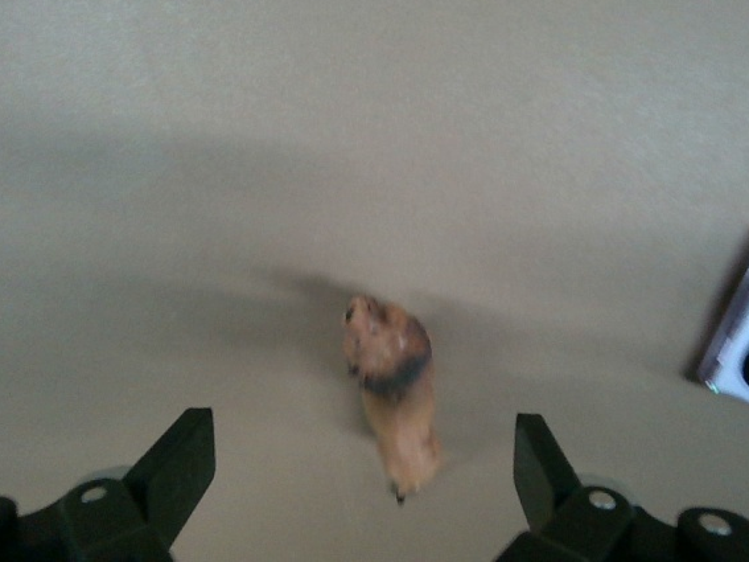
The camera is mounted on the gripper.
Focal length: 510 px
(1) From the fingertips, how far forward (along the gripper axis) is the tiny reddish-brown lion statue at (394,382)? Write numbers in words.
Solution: Two centimetres.
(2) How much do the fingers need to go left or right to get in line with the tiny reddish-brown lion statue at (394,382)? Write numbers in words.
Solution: One centimetre to the right.
